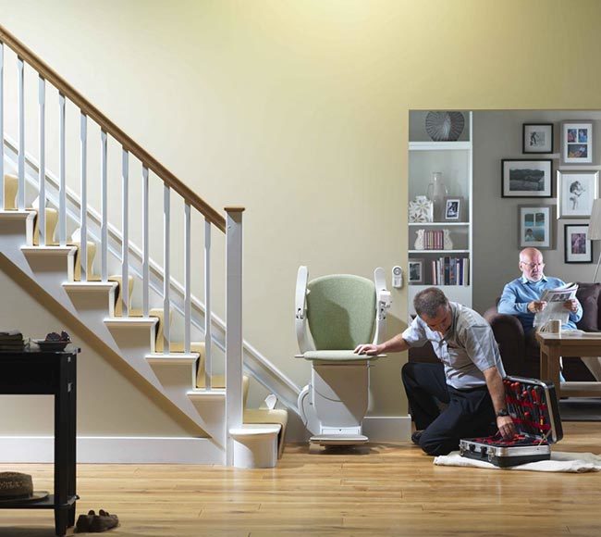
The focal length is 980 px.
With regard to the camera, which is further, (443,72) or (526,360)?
(526,360)

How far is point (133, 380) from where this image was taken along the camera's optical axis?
530cm

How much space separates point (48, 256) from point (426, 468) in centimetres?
227

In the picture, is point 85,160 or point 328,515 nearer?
point 328,515

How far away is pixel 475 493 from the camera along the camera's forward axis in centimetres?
453

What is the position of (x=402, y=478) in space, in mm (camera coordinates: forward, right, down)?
(4875, 508, 1042)

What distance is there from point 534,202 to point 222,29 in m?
4.42

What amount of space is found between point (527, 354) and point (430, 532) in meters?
3.61

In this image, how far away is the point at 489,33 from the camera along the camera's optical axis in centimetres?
603

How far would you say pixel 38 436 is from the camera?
17.5 feet

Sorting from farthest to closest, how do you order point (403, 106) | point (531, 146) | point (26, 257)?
1. point (531, 146)
2. point (403, 106)
3. point (26, 257)

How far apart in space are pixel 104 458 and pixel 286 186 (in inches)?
78.1

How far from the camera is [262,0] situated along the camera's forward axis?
6.07 metres

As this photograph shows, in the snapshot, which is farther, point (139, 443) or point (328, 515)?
point (139, 443)

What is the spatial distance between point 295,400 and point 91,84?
7.64ft

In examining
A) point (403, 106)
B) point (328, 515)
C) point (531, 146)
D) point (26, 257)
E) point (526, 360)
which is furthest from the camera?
point (531, 146)

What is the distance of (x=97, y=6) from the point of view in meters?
6.07

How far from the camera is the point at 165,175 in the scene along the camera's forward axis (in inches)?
204

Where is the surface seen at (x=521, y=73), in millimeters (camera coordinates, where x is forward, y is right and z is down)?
(6023, 1362, -1197)

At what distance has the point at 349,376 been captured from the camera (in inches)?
224

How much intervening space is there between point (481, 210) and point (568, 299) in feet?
9.74

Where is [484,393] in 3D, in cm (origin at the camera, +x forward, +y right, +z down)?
(543, 102, 69)

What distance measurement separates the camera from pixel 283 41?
6.08m
